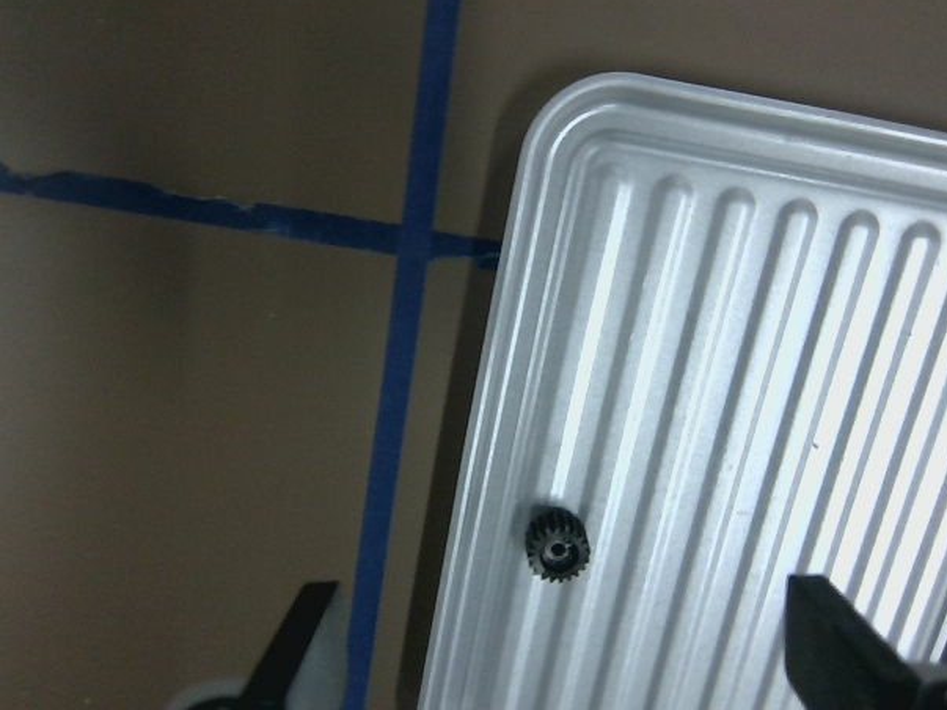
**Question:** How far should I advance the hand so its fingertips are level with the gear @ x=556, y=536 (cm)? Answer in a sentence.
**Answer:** Moving straight along its axis, the tool tip reaches the level of the gear @ x=556, y=536 after 8 cm.

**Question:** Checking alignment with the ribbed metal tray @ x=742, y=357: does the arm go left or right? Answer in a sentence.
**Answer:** Aligning the TCP with the ribbed metal tray @ x=742, y=357 requires a shift to the right.

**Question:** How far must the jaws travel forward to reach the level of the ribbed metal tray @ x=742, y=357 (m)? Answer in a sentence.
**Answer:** Ignoring sideways offset, the ribbed metal tray @ x=742, y=357 is ahead of the fingertips along the gripper's axis by 0.08 m.

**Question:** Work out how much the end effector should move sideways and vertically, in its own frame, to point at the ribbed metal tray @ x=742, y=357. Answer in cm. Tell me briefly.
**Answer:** Move 7 cm to the right and 4 cm up.

